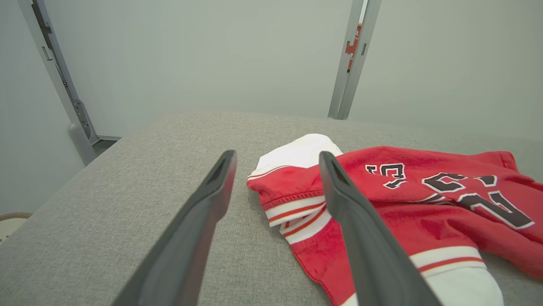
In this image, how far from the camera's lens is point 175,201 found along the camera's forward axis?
0.781 feet

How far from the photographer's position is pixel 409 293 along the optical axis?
4.9cm

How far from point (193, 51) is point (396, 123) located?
76.5cm

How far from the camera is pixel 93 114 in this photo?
2.631 ft

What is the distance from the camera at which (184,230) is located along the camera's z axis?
6.4cm

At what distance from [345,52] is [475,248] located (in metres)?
0.619

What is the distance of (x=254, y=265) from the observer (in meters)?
0.186

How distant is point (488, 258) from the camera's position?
0.646 ft

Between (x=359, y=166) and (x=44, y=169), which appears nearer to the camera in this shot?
(x=359, y=166)

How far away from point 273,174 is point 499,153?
1.030 ft

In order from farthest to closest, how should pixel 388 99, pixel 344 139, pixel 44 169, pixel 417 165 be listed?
pixel 388 99 → pixel 44 169 → pixel 344 139 → pixel 417 165

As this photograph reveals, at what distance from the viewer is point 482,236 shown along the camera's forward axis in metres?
0.184

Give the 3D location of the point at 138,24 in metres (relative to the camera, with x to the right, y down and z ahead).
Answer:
(-0.415, -0.384, 0.630)

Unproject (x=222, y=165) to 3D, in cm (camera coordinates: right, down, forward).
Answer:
(-2.2, 0.8, 9.3)

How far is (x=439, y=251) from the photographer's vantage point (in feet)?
0.573

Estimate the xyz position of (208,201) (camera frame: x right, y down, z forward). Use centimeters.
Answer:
(-2.3, 2.0, 7.5)

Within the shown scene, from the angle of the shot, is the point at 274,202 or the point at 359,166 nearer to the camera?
the point at 274,202

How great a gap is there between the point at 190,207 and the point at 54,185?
0.765 metres

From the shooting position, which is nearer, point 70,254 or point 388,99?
point 70,254

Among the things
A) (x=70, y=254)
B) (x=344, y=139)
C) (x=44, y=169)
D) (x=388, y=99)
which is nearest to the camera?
(x=70, y=254)

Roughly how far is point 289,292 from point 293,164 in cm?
13.1

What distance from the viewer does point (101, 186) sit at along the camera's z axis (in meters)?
0.258

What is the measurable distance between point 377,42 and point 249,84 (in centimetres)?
43.1
